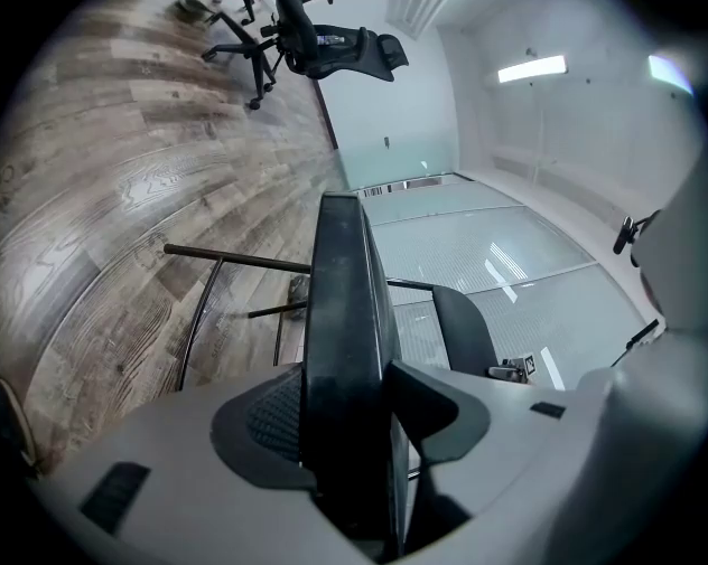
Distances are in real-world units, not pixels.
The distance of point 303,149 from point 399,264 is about 1.47 m.
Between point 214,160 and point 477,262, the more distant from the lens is point 477,262.
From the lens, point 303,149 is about 1.38 m away.
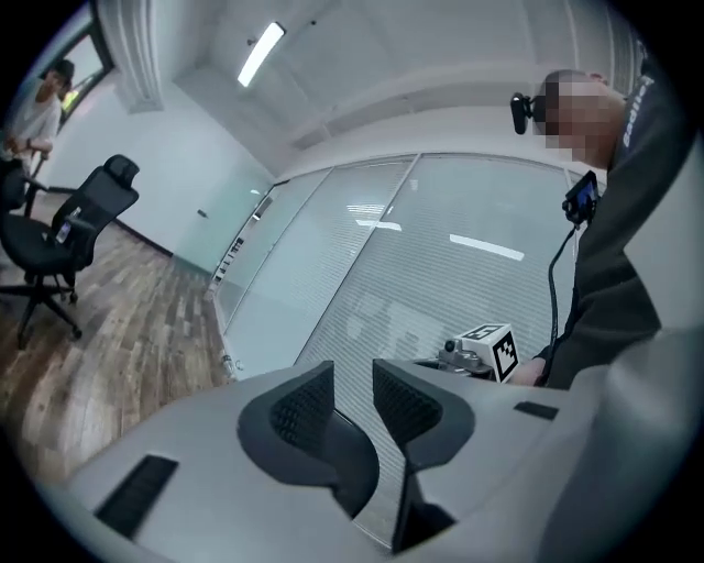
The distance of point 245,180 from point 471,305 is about 4.09 m.
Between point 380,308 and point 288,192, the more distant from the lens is point 288,192.
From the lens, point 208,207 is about 2.40 m away.
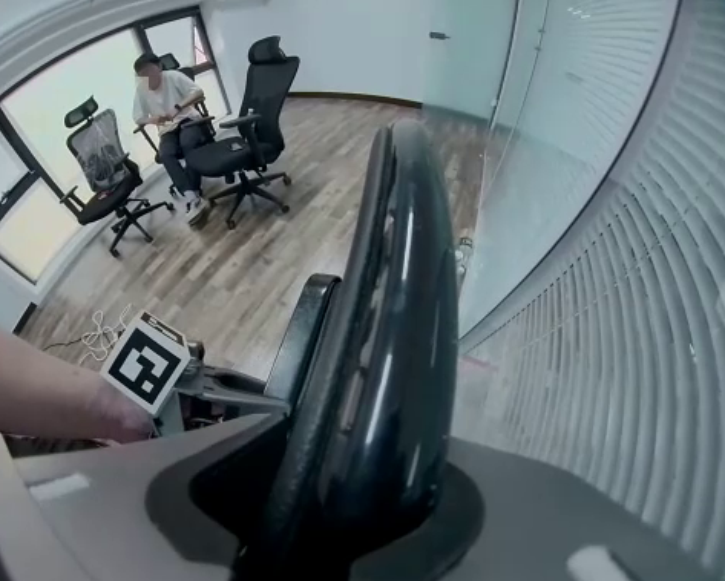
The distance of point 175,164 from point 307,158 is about 1.18 m.
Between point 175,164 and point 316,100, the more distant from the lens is point 316,100.
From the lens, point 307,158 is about 2.04 m away.
